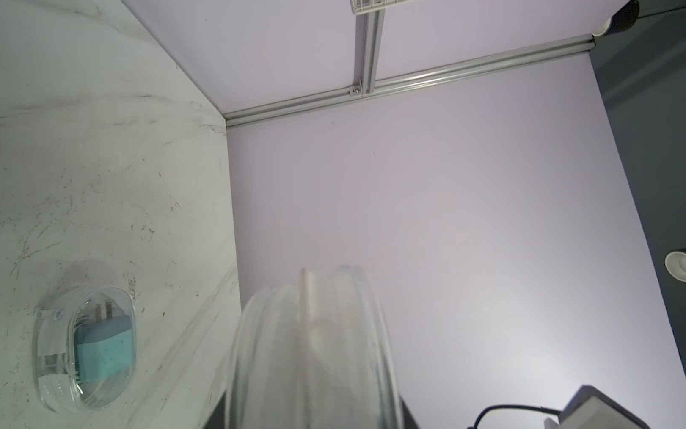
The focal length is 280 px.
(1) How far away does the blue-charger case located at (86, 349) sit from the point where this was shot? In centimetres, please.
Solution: 23.3 cm
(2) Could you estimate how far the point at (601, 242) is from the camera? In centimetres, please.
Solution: 72.9 cm
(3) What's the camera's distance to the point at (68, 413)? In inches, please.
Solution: 9.2 in
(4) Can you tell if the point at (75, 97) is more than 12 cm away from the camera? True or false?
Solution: true
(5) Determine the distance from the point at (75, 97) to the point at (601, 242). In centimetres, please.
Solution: 100.6 cm
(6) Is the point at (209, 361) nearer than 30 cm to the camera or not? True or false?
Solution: false
